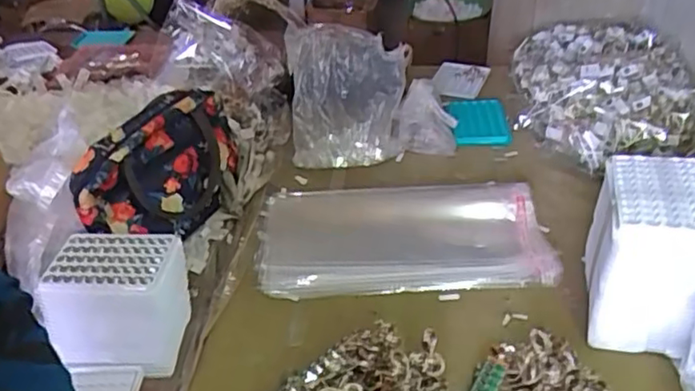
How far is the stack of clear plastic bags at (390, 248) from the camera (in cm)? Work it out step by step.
Endpoints: (256, 267), (556, 251)
Real size: about 36.5 cm
Apparent size = sqrt((556 - 256)^2 + (267 - 251)^2) = 300 px
Focal length: about 630 px
Distance = focal length * real size / apparent size = 630 * 36.5 / 300 = 76.7 cm
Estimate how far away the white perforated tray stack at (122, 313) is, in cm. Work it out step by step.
Endpoints: (38, 303), (191, 303)
Real size: about 16.7 cm
Apparent size = 191 - 38 = 153 px
Distance = focal length * real size / apparent size = 630 * 16.7 / 153 = 68.8 cm
